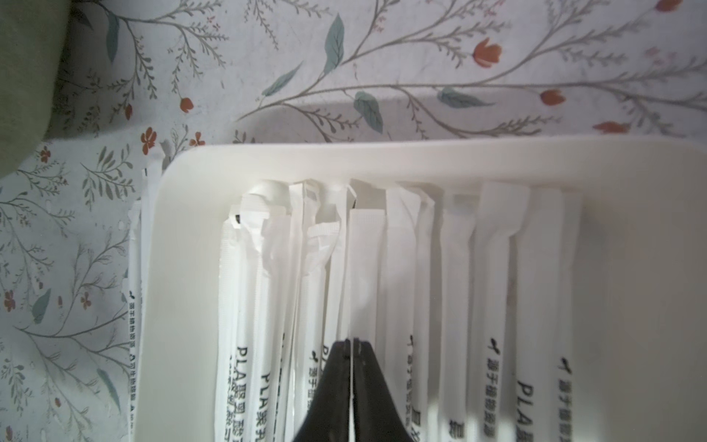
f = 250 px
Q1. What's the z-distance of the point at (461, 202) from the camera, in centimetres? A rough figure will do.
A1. 10 centimetres

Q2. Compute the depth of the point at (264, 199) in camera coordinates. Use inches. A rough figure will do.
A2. 5 inches

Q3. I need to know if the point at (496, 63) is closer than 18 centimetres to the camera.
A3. yes

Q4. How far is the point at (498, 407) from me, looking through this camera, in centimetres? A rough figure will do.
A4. 9 centimetres

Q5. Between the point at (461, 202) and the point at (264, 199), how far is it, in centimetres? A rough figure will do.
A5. 9 centimetres

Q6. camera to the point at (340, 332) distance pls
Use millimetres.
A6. 115 millimetres

